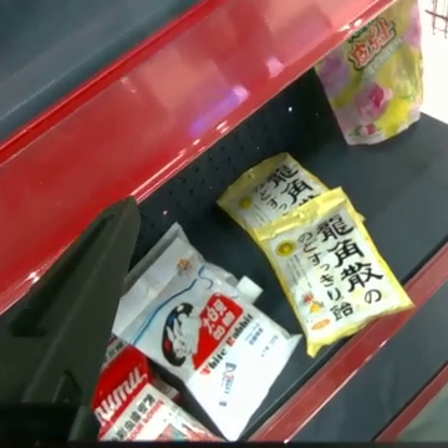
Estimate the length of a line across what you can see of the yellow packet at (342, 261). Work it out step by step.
Physical size: about 12.3 cm
Opposite edges: (285, 291), (374, 246)
Apparent size = sqrt((374 - 285)^2 + (291 - 246)^2) = 100 px
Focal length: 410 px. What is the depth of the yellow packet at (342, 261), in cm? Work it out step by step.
Distance = focal length * physical size / apparent size = 410 * 12.3 / 100 = 50.4 cm
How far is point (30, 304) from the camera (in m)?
0.086
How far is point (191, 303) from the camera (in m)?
0.506
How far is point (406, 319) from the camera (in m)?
0.510
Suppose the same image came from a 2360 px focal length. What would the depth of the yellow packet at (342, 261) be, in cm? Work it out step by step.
Distance = focal length * physical size / apparent size = 2360 * 12.3 / 100 = 290.3 cm
